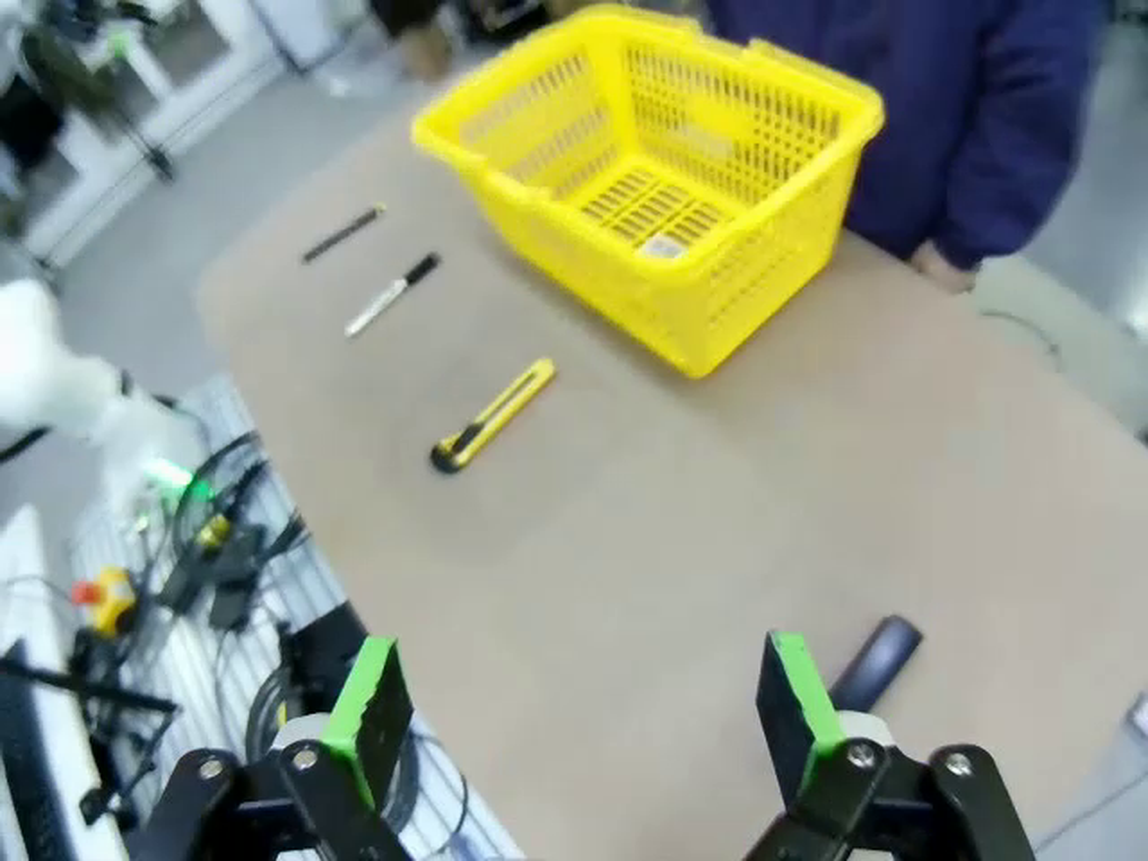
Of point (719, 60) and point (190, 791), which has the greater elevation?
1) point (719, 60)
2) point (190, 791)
2) point (190, 791)
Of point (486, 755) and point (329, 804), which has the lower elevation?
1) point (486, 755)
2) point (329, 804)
1) point (486, 755)
